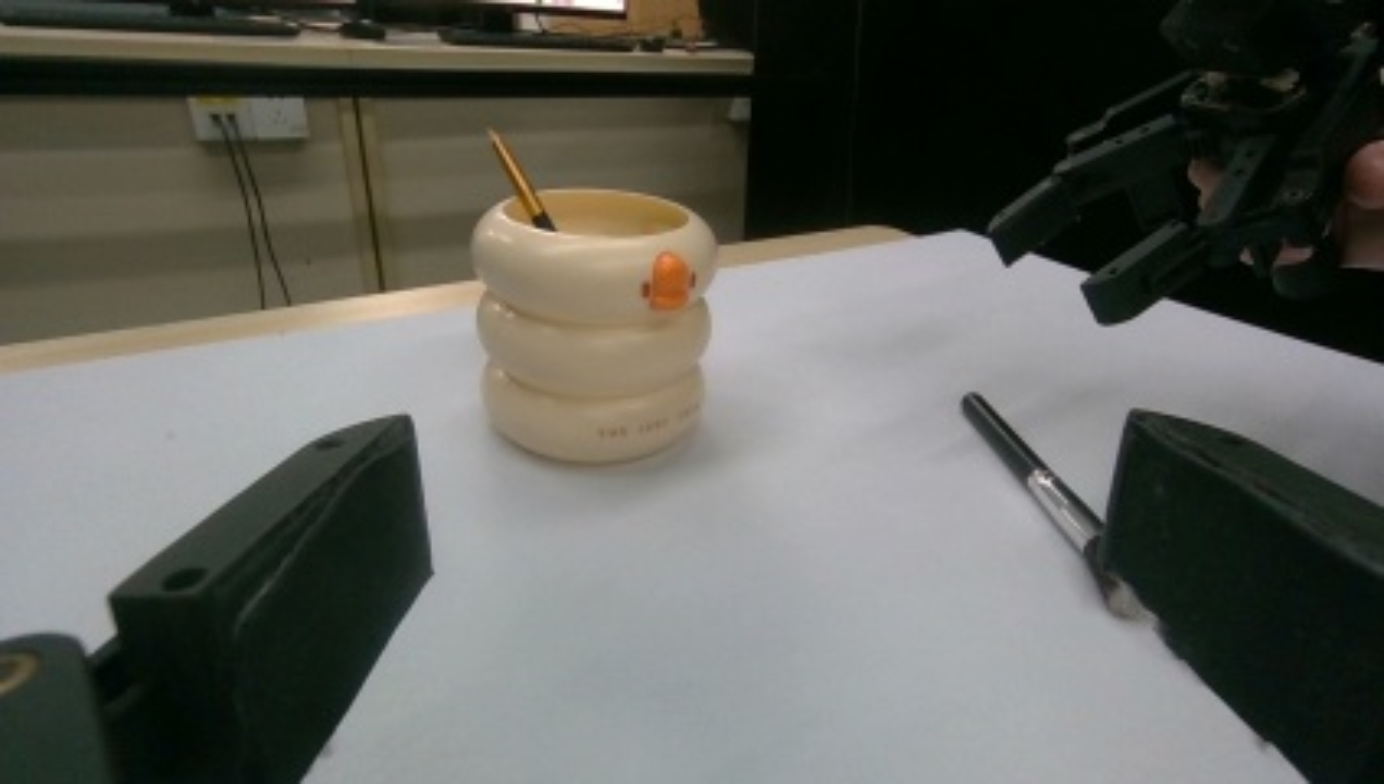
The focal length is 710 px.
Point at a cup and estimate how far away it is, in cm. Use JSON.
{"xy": [595, 334], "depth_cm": 27.3}
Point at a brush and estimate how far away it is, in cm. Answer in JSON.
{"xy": [1036, 491], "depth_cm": 30.4}
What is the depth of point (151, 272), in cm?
119.8
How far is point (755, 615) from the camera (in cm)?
23.5
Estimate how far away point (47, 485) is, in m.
0.266
